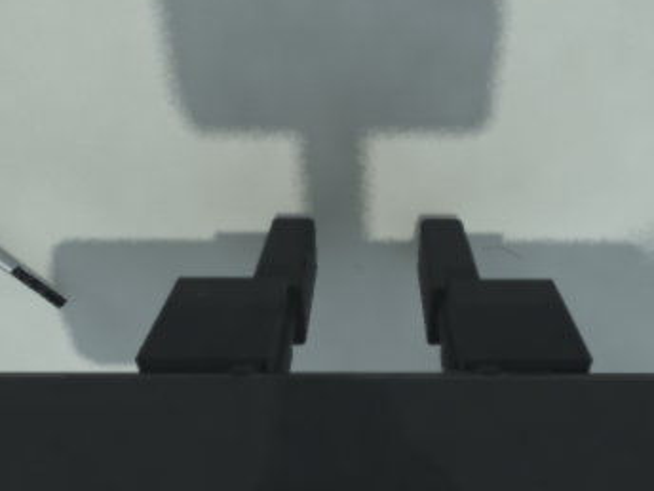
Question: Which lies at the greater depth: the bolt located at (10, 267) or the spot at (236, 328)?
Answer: The more distant is the bolt located at (10, 267).

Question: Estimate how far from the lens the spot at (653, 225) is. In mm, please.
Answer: Looks like 117mm.

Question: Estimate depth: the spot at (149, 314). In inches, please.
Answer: Somewhere near 6in.

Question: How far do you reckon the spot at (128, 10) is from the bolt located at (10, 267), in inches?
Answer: ~3in

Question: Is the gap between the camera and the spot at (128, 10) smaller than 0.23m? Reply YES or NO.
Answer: YES.

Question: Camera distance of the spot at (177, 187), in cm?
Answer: Somewhere near 12cm.

